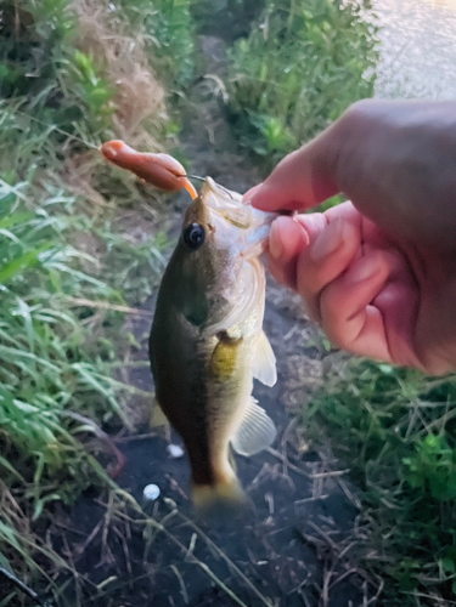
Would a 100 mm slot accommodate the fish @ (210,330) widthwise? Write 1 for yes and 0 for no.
1
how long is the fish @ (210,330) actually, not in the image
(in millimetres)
188
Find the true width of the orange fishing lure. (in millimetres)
15
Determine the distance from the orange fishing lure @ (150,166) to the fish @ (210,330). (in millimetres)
93
